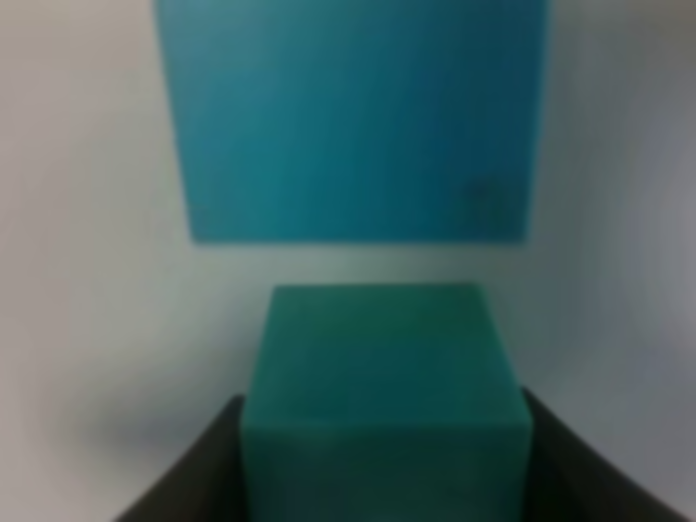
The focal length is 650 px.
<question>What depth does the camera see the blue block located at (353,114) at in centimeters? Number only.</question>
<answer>10.6</answer>
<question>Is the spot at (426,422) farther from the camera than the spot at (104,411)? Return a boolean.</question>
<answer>false</answer>
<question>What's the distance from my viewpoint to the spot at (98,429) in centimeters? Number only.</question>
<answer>10.3</answer>
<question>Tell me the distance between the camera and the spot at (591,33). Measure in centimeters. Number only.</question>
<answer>10.1</answer>
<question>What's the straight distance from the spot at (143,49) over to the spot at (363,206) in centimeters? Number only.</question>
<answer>4.2</answer>
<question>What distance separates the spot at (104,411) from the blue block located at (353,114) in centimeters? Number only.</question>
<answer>7.3</answer>
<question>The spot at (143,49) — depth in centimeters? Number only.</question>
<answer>10.0</answer>
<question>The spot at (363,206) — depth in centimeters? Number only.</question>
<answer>11.2</answer>
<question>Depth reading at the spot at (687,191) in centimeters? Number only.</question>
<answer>11.2</answer>
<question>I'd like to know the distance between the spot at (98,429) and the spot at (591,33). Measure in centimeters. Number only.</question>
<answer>9.7</answer>
